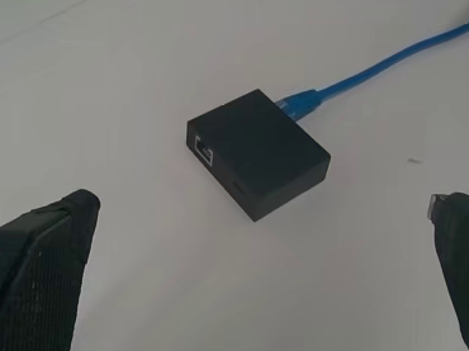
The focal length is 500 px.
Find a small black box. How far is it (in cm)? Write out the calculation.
Position in the image: (256, 152)
Edge pixels: (219, 107), (297, 194)
Apparent size = √((297 - 219)² + (194 - 107)²) = 117 px
Actual size ≈ 5.3 cm
Distance from the camera = focal length · actual size / apparent size = 500 · 5.3 / 117 = 22.6 cm
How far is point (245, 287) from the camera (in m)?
0.20
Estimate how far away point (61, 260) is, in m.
0.08
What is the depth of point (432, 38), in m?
0.29
